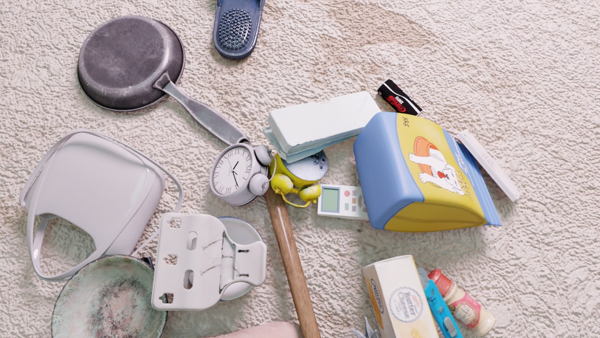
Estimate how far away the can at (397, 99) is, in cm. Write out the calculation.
Endpoints: (383, 83), (416, 115)
Physical span ≈ 7.9 cm
Apparent span = √((416 - 383)² + (115 - 83)²) = 46 px
Focal length ≈ 430 px
Distance = focal length × physical span / apparent span = 430 × 7.9 / 46 = 73.8 cm
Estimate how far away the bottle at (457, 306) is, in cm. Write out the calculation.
Endpoints: (427, 275), (491, 329)
Physical span ≈ 12.4 cm
Apparent span = √((491 - 427)² + (329 - 275)²) = 84 px
Distance = focal length × physical span / apparent span = 430 × 12.4 / 84 = 63.5 cm
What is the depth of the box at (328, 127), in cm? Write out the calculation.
Endpoints: (270, 142), (375, 101)
Physical span ≈ 17.4 cm
Apparent span = √((375 - 270)² + (142 - 101)²) = 113 px
Distance = focal length × physical span / apparent span = 430 × 17.4 / 113 = 66.2 cm
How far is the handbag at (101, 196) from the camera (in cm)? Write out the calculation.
Endpoints: (36, 273), (157, 162)
Physical span ≈ 24.2 cm
Apparent span = √((157 - 36)² + (273 - 162)²) = 164 px
Distance = focal length × physical span / apparent span = 430 × 24.2 / 164 = 63.5 cm
